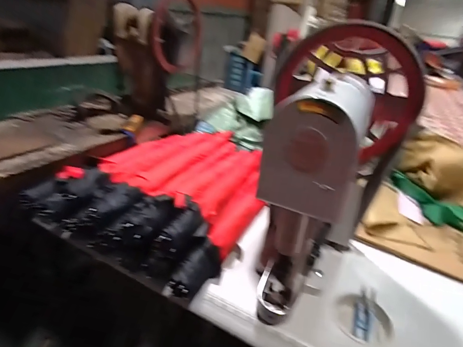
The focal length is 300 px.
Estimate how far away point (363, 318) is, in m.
0.54
